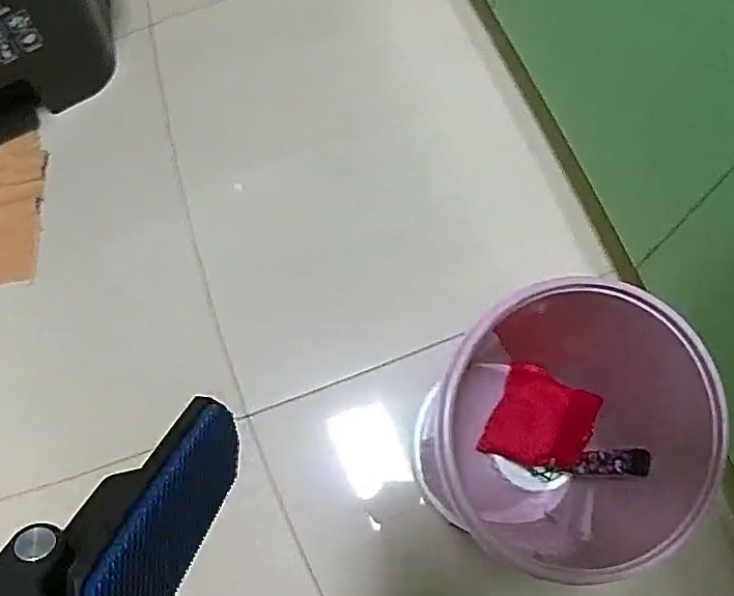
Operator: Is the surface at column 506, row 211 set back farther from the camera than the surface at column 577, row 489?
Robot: Yes.
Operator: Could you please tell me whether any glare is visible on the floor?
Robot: Yes, a bright patch of light is reflected on the glossy tiles.
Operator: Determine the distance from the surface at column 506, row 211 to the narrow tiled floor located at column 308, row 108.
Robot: 29.2 centimeters.
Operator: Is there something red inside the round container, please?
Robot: Yes, there is.
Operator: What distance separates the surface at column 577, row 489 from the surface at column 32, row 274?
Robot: 69.3 centimeters.
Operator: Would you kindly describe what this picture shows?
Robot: A gripper finger with a blue pad is over a shiny, pale tiled floor, near a pinkish bin holding a red item and a dark patterned strip, with a green surface to the right and part of a black object and some orange-tan material to the left.
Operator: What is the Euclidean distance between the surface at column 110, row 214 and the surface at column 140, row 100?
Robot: 17.2 centimeters.
